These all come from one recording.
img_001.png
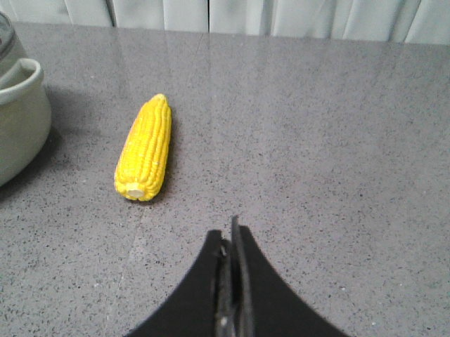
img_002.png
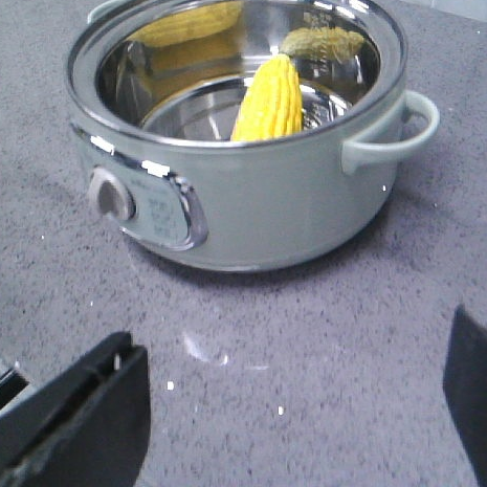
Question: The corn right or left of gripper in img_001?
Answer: Left.

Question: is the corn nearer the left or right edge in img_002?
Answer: Right.

